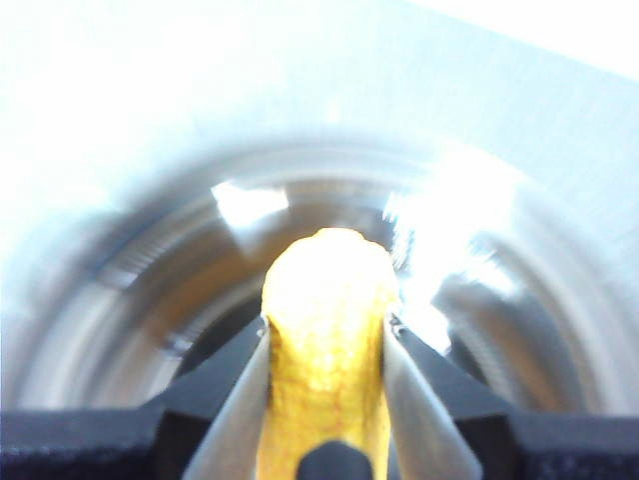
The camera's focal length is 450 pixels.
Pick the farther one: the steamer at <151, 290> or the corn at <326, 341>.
The steamer.
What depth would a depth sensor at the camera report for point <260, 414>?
~0.118 m.
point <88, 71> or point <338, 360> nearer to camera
Point <338, 360>.
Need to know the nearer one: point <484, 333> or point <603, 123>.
Point <484, 333>.
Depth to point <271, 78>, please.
~0.432 m.
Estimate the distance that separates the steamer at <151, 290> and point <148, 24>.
~0.388 m.
